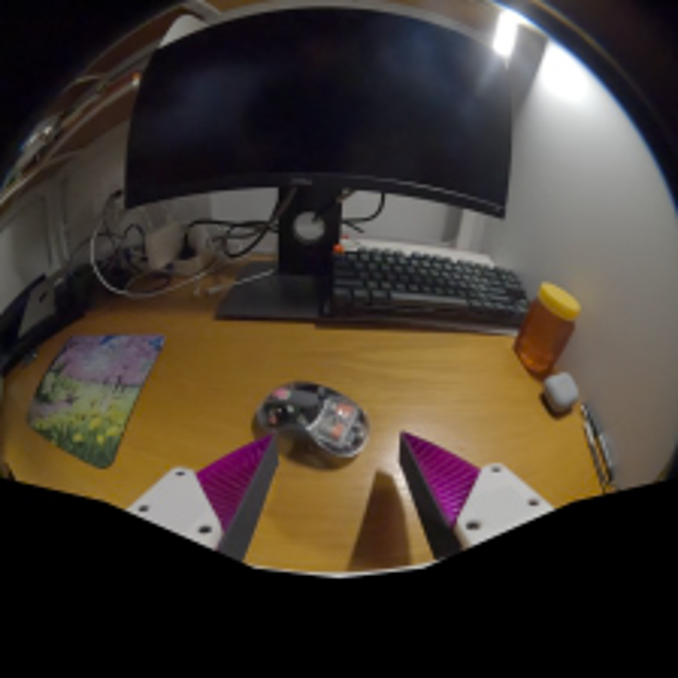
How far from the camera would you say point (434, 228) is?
0.583m

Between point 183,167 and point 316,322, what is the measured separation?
11.41 inches

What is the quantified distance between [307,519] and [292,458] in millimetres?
56

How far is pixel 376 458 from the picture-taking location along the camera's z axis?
21.2 cm

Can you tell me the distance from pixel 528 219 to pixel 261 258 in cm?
55.5

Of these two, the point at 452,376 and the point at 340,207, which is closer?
the point at 452,376

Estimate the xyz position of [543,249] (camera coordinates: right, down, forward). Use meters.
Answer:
(0.361, -0.156, 0.342)

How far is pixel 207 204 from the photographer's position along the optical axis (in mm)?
471

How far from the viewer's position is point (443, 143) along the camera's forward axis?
0.242m

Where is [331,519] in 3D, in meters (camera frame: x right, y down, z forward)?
(-0.006, 0.137, 0.166)

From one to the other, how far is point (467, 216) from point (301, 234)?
362 mm

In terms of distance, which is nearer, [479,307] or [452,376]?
[452,376]

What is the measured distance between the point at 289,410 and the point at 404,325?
220 mm

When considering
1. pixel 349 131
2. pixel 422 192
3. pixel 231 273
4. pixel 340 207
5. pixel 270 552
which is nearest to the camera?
pixel 270 552

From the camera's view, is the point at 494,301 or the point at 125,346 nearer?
the point at 125,346

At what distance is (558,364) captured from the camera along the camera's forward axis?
0.311m

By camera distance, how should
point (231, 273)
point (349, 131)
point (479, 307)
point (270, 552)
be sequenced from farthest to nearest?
1. point (231, 273)
2. point (479, 307)
3. point (349, 131)
4. point (270, 552)

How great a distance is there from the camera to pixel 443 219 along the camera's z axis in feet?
1.863

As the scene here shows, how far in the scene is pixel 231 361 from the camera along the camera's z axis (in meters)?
0.291

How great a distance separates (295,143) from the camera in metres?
0.245

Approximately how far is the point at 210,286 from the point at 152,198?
0.205 m

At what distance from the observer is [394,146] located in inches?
9.82

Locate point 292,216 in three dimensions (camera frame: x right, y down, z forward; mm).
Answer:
(-76, -194, 388)
